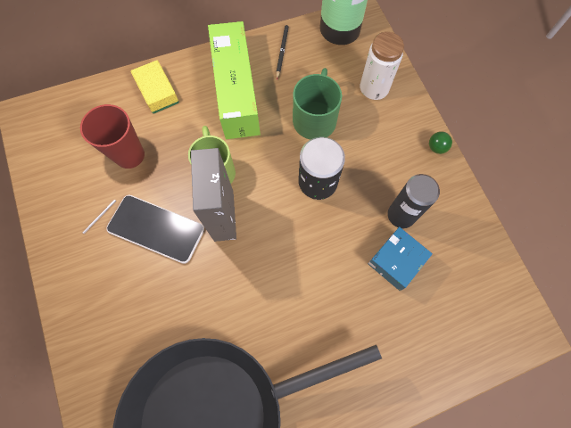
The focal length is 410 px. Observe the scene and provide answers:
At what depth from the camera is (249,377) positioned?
26.28 inches

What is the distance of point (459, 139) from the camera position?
163.6cm

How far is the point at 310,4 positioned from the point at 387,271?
155.7 cm

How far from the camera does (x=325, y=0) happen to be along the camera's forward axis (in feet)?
2.611

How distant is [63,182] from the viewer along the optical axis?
0.779 m

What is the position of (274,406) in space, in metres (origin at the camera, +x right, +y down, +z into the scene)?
(-0.016, 0.288, 0.624)

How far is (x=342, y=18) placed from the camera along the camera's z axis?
803mm

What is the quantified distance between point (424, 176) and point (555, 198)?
4.083ft

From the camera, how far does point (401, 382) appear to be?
66.5 cm

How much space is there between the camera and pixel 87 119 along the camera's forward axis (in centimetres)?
70.3

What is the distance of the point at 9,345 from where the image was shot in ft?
4.631

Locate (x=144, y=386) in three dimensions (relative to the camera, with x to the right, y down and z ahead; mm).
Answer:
(-214, 265, 652)

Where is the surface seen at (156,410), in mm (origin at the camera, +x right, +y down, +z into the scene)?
(-198, 304, 655)

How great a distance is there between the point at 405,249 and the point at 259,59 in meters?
0.489

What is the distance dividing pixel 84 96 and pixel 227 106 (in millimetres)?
306

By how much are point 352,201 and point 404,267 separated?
15.7 cm

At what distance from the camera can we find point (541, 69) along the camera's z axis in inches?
68.45

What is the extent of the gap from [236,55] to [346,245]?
40.3cm
